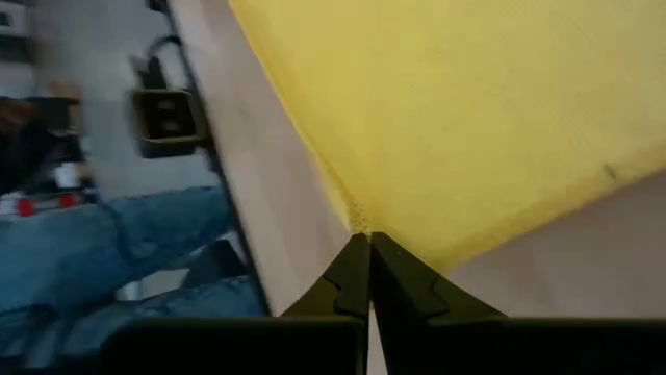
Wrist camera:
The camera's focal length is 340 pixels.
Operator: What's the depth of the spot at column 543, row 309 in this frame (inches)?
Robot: About 4.4 inches.
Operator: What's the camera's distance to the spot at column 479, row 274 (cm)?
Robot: Estimated at 12.7 centimetres.
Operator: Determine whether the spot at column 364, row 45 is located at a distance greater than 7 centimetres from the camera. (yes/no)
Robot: Yes
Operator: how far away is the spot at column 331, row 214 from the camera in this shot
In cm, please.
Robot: 18.4 centimetres, roughly.
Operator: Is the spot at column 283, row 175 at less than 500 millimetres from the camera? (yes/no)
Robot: Yes
